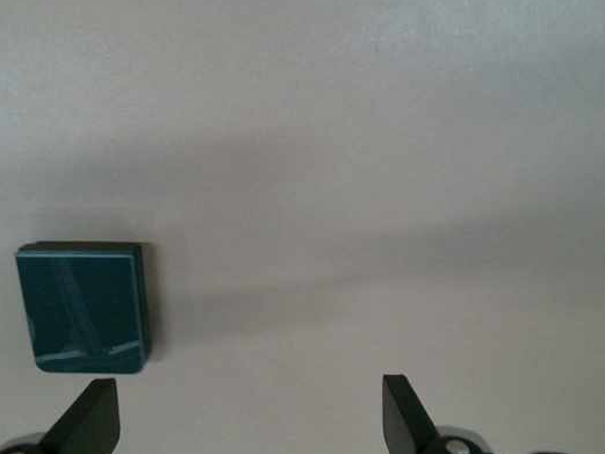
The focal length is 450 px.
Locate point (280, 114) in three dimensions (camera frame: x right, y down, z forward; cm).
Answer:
(-1.2, -6.1, 24.4)

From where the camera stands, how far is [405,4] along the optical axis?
0.229 metres

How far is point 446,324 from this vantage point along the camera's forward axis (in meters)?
0.281

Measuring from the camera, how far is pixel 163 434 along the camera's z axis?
1.003ft

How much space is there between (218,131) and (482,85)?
0.143 meters

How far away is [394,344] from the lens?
285mm

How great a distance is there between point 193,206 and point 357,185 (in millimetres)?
95

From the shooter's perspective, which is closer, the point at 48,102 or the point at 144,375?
the point at 48,102

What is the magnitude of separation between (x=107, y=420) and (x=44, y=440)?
0.086 ft

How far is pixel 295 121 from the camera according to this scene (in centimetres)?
24.5

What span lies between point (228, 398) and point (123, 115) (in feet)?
0.626

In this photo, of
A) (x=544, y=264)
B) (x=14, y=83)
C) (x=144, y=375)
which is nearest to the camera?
(x=14, y=83)

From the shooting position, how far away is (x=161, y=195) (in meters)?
0.257

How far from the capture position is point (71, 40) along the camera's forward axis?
0.760 ft

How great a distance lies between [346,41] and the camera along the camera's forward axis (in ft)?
0.766

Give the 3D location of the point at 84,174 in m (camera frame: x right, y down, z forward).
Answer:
(-0.127, -0.030, 0.253)

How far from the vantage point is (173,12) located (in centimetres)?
22.8

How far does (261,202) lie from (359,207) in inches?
2.20

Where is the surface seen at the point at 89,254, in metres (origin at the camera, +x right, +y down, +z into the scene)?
(-0.121, 0.016, 0.249)

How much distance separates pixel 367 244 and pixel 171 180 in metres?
0.120

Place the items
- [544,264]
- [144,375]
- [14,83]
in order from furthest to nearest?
[144,375] > [544,264] > [14,83]
